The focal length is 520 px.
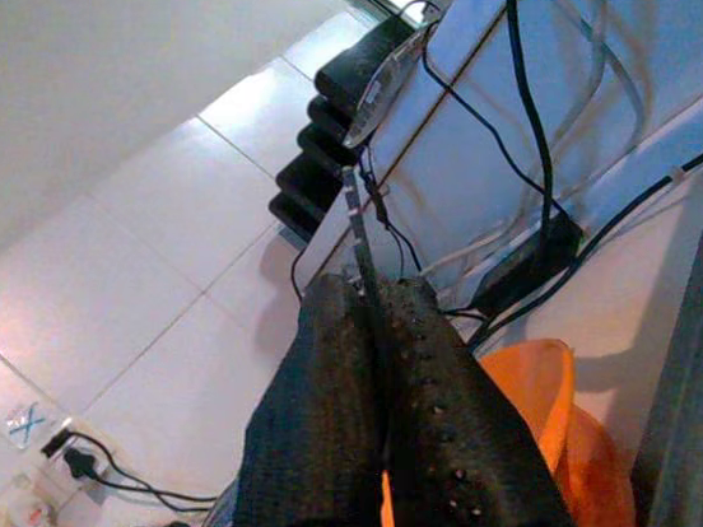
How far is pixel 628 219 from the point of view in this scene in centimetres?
44.3

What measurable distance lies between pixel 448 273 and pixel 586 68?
327 mm

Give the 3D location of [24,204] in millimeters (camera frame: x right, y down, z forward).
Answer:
(-565, -102, 853)

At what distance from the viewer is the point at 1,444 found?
72.0 centimetres

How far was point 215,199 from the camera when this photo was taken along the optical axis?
949 mm

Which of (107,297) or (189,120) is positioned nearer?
(107,297)

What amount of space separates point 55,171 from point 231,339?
0.438 metres

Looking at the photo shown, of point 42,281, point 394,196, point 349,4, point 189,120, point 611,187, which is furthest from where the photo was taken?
point 349,4

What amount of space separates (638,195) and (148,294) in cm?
73.5

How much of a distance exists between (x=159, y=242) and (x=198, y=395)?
27.8 cm

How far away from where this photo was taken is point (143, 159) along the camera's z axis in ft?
3.079

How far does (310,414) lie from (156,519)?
81.5cm

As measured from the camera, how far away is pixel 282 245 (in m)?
0.953

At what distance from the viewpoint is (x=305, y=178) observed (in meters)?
0.808

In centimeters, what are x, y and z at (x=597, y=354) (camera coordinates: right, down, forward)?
(16.4, 6.1, 34.6)

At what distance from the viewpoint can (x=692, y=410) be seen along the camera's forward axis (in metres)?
0.243

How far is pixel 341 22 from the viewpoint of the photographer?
3.991 ft

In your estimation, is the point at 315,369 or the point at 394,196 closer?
the point at 315,369

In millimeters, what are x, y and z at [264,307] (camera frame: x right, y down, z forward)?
(-156, 77, 901)

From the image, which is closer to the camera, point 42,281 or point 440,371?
point 440,371

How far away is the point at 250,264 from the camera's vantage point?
922mm

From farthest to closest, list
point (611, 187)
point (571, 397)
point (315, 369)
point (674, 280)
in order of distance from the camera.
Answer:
point (611, 187) > point (674, 280) > point (571, 397) > point (315, 369)

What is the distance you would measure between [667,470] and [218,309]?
29.45 inches
